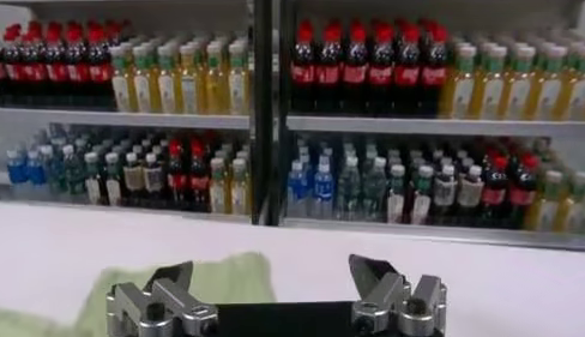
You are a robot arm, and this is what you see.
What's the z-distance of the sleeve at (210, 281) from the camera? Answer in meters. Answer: Looks like 0.381 meters.
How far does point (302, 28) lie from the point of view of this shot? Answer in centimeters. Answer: Looks like 111.4 centimeters.
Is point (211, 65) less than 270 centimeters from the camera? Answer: Yes.
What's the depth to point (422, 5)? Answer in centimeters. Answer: The depth is 129.9 centimeters.
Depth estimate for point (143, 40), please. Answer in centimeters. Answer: 125.3 centimeters or so.
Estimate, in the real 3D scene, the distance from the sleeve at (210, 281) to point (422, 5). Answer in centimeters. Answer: I'd say 122.0 centimeters.
